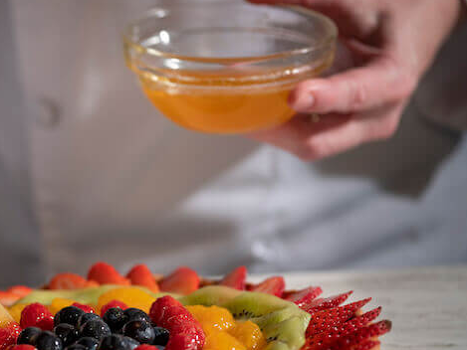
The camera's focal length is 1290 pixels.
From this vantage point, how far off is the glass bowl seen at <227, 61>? ~678 mm
